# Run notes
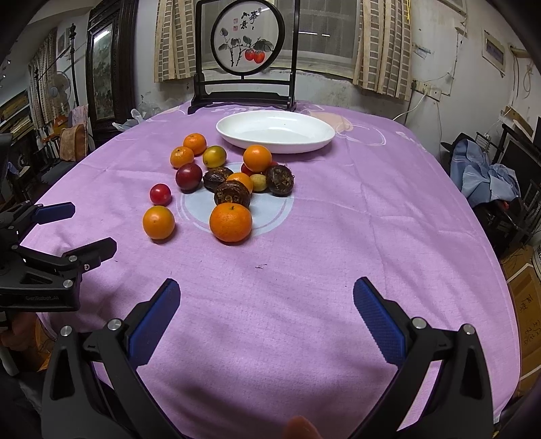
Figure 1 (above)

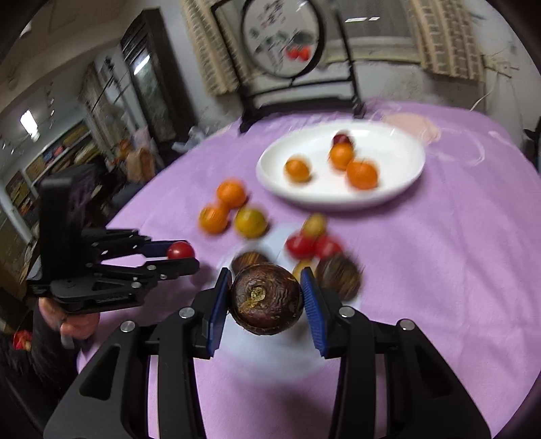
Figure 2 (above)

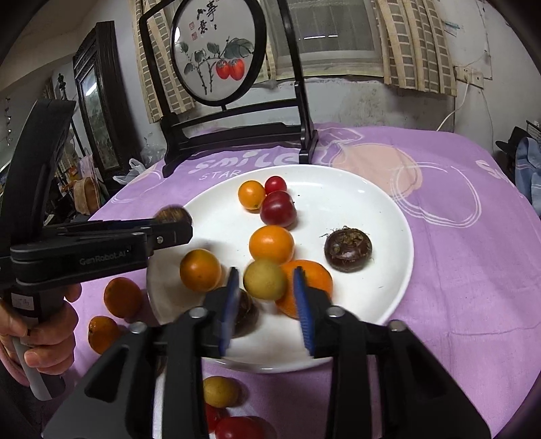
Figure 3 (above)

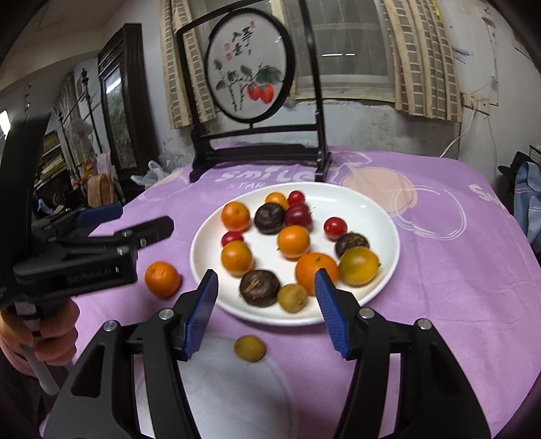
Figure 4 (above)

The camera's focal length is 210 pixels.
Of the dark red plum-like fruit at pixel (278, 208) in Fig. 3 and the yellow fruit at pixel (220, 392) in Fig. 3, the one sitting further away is the dark red plum-like fruit.
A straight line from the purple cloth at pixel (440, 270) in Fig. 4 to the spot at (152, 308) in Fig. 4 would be 0.354 metres long.
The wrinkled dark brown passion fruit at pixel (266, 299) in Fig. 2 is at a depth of 0.100 metres.
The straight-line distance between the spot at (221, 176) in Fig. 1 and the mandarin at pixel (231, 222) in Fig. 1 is 0.100 metres.
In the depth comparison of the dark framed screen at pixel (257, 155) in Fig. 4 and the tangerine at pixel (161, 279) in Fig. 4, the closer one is the tangerine.
